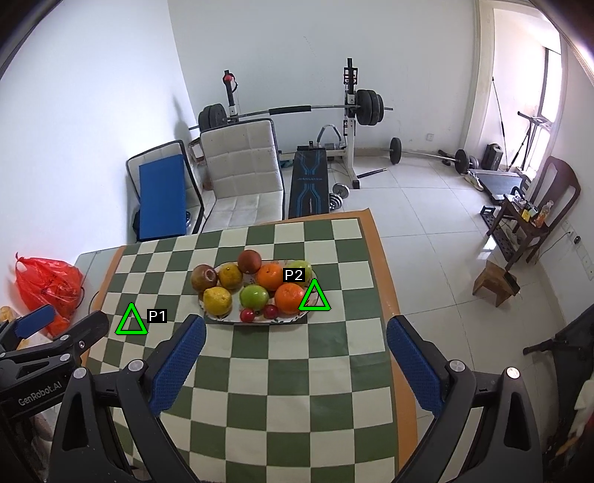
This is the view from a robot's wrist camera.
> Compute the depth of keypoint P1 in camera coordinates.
48.8 centimeters
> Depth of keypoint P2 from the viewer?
47.2 centimeters
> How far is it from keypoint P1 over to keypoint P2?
49.1 centimeters
